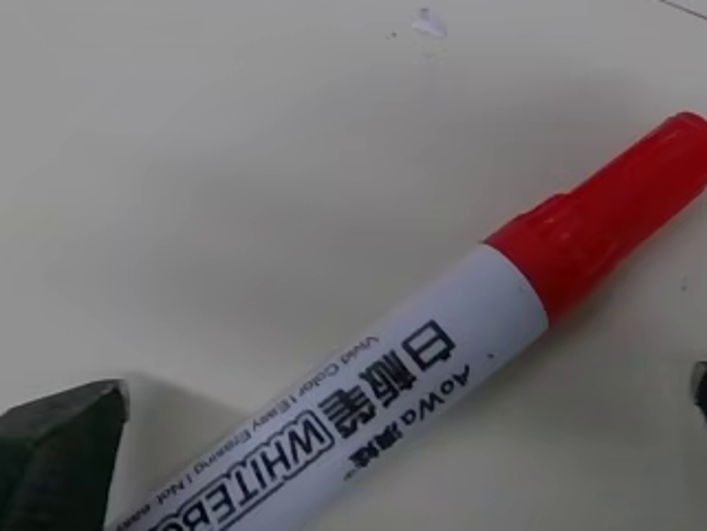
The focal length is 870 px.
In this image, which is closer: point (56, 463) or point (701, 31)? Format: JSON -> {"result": "point (56, 463)"}
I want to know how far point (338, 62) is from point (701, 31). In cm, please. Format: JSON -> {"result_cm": 5.3}
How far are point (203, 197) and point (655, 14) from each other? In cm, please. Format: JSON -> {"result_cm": 7.1}
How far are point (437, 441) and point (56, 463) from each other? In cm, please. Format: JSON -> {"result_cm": 5.1}
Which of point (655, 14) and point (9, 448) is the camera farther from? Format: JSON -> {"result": "point (655, 14)"}
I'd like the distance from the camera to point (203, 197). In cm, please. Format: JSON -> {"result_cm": 11.8}
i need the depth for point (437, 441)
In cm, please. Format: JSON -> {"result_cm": 11.1}
